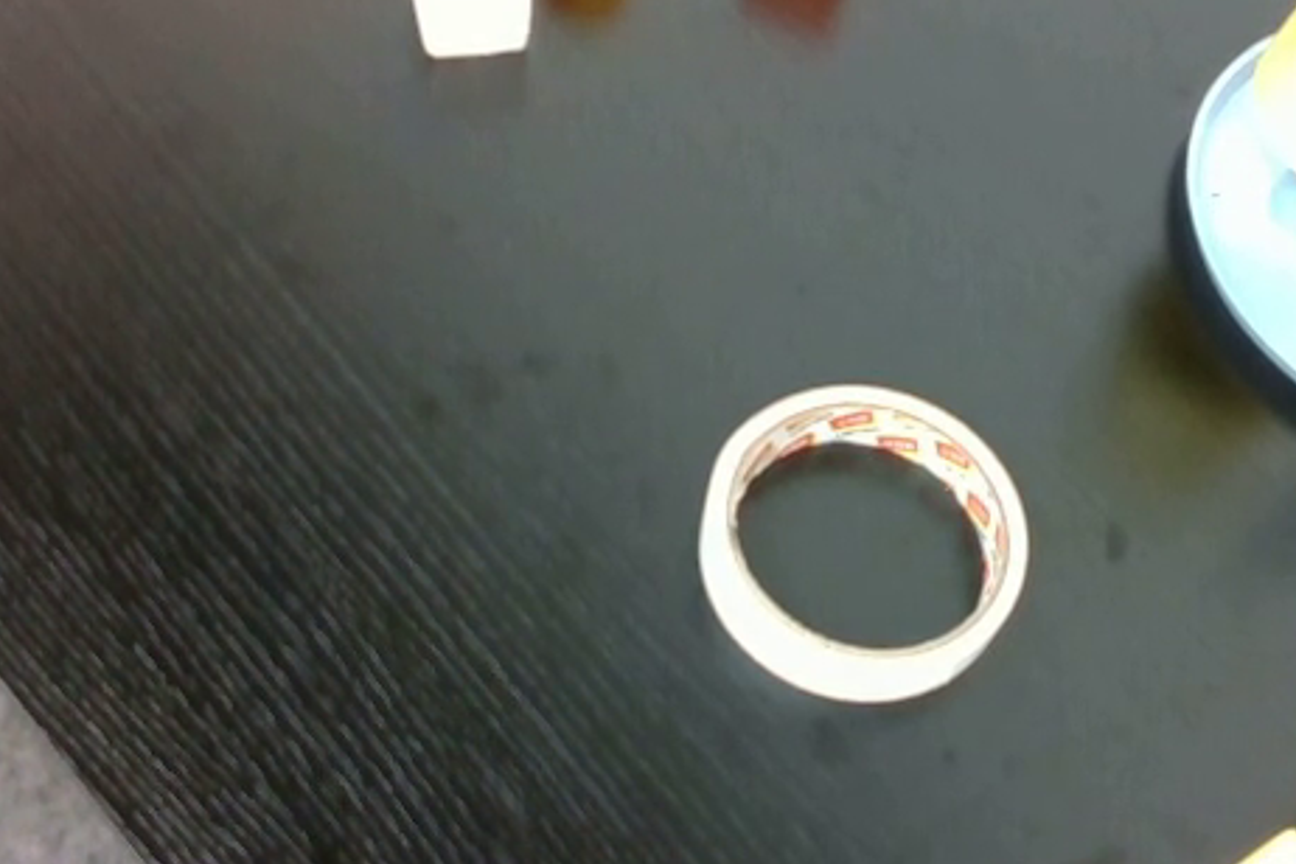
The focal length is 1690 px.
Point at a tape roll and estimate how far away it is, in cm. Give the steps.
Pixel: (873, 416)
Edges: (706, 510), (1021, 580)
Size in the image = √((1021 − 706)² + (580 − 510)²) = 323 px
Actual size ≈ 9.1 cm
Distance from the camera = focal length × actual size ÷ size in the image = 1690 × 9.1 ÷ 323 = 47.6 cm
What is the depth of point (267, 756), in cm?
42.8
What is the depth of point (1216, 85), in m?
0.595
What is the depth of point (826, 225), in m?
0.545
